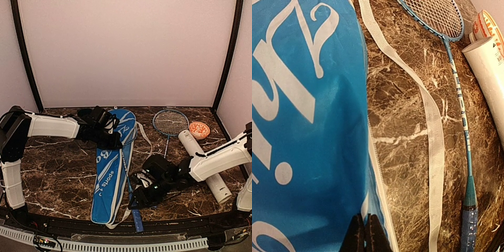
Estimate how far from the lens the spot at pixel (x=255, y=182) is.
105 millimetres
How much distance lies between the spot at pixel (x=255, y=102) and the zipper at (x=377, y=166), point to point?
119 millimetres
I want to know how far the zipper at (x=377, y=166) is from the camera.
166 millimetres
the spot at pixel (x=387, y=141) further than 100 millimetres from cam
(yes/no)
yes
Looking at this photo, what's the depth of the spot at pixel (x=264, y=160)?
111 millimetres
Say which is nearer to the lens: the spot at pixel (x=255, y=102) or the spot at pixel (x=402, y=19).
the spot at pixel (x=255, y=102)
